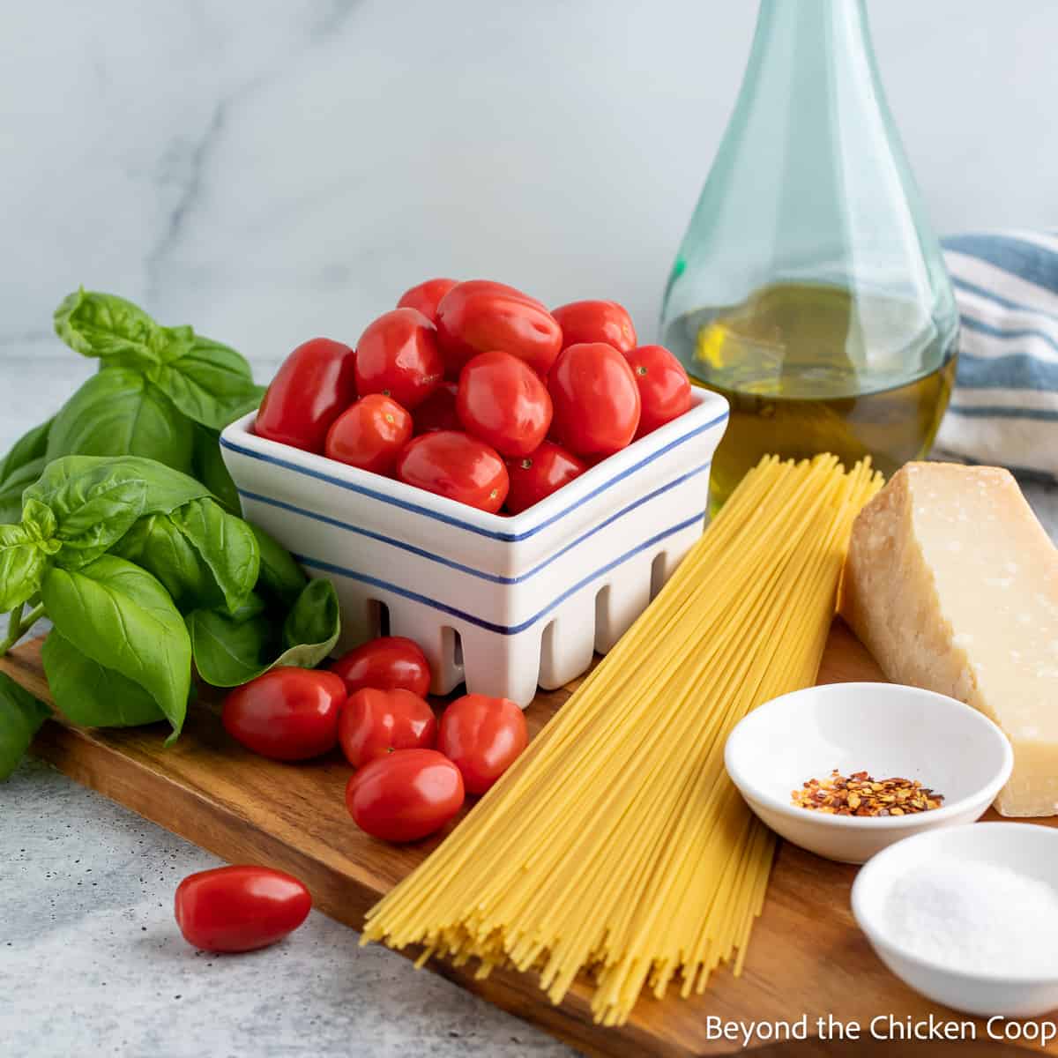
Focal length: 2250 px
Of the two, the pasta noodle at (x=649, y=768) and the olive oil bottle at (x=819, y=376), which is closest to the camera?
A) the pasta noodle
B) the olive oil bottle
A
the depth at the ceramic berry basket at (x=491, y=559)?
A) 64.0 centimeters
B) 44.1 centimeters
A
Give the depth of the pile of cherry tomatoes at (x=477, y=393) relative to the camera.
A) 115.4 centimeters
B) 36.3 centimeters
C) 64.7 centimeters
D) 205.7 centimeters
C
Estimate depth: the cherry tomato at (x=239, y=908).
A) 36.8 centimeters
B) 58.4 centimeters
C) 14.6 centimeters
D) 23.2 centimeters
B
